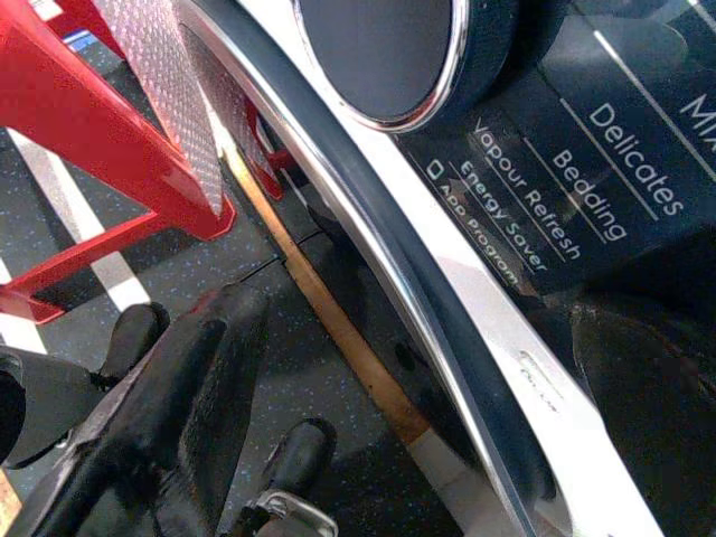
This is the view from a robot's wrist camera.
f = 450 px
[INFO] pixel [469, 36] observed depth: 7.7 centimeters
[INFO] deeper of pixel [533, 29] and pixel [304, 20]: pixel [304, 20]
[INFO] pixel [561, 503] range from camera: 17.2 centimeters
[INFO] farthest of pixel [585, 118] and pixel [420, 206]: pixel [420, 206]
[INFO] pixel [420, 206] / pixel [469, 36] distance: 6.7 centimeters
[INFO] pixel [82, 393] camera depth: 45.4 centimeters
